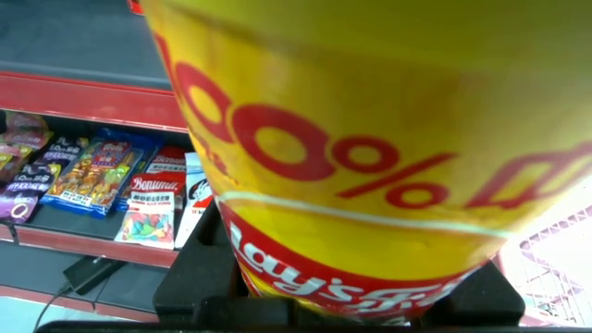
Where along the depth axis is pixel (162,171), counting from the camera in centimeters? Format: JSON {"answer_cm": 72.1}
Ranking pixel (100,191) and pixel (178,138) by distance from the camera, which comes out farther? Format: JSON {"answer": "pixel (178,138)"}
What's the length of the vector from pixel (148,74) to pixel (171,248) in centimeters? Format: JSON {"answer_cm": 44.0}
